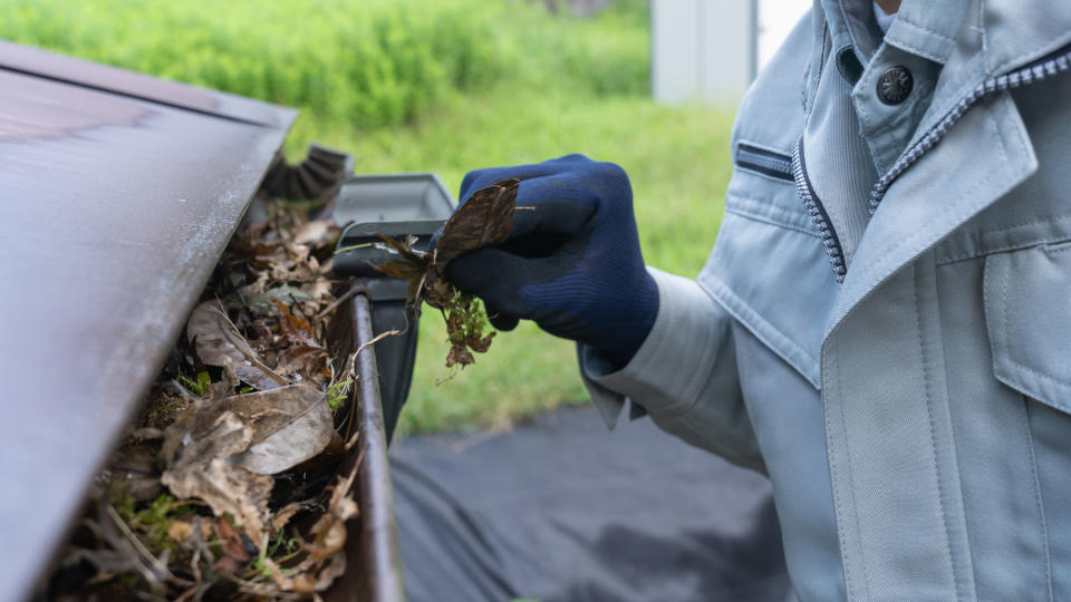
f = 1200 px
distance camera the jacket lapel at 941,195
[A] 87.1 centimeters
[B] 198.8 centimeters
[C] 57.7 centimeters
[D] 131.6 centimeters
[C] 57.7 centimeters

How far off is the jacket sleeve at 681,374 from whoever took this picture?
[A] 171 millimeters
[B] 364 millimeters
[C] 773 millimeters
[C] 773 millimeters

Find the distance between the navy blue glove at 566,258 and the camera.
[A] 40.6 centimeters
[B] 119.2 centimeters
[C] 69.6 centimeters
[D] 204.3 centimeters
[C] 69.6 centimeters

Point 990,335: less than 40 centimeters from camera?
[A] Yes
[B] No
[B] No

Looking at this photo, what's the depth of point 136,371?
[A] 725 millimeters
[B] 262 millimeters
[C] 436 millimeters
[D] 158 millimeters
[C] 436 millimeters

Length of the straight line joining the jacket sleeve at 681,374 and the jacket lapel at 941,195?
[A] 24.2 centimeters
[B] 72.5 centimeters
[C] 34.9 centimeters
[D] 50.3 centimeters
[A] 24.2 centimeters

